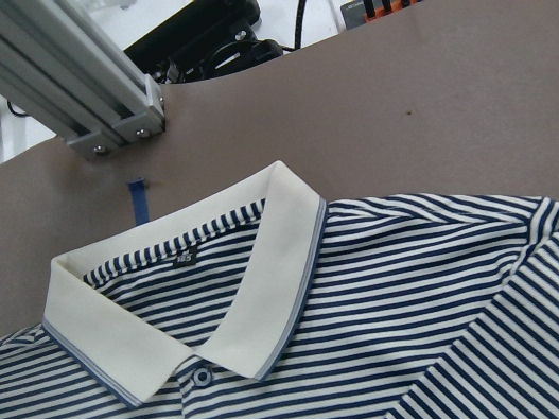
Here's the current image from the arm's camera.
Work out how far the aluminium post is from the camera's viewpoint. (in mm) Maybe 286 millimeters.
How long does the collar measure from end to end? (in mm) Best guess, 158 millimeters.
